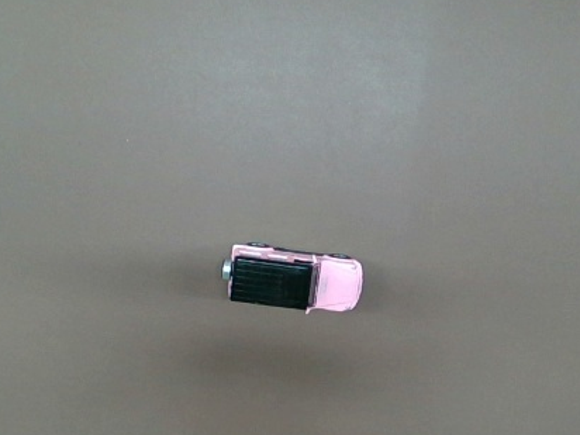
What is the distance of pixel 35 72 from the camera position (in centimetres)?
52.3

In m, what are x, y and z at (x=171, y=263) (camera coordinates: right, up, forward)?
(-0.118, -0.046, 0.537)

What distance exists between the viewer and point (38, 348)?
54.4 centimetres

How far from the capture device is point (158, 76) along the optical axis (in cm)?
52.3

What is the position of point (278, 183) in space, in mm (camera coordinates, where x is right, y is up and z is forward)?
(-12, 32, 530)

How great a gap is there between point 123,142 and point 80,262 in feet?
0.412

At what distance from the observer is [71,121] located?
1.728ft

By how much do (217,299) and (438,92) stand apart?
291mm

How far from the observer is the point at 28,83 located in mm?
524

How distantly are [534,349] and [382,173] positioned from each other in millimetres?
236

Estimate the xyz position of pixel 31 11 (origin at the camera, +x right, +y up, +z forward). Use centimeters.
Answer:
(-24.1, 19.1, 51.9)

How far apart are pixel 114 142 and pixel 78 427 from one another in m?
0.295

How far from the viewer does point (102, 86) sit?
0.524 metres

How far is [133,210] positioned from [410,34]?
311mm

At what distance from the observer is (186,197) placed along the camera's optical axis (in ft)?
1.745

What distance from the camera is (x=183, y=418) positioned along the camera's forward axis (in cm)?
54.9

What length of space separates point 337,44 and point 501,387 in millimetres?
377

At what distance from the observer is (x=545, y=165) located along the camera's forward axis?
20.75 inches
